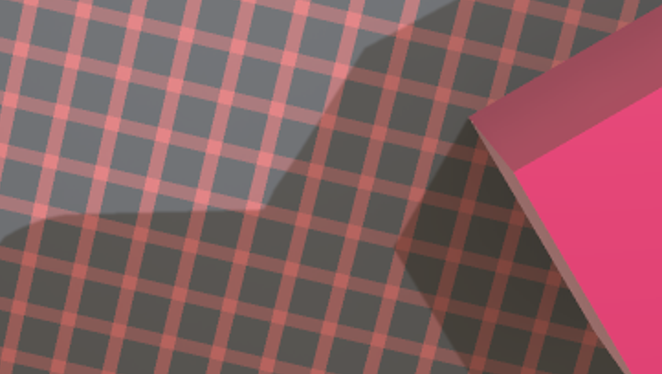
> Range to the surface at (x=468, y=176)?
222 millimeters
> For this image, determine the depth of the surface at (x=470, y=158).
221 millimeters
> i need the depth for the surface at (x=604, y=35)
218 millimeters
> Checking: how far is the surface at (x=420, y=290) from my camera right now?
226 millimeters
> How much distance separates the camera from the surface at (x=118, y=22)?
214 millimeters
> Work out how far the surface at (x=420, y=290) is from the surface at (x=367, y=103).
31 millimeters
